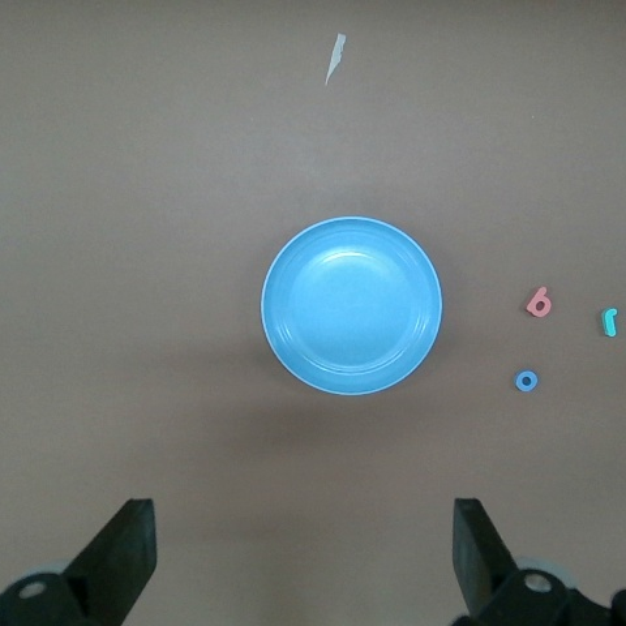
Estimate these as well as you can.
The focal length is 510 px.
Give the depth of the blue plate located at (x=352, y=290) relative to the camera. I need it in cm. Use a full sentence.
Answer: In camera coordinates, the blue plate located at (x=352, y=290) has a depth of 56.9 centimeters.
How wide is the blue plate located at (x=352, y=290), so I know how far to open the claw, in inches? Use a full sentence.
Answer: Width-wise, the blue plate located at (x=352, y=290) comes in at 7.7 inches.
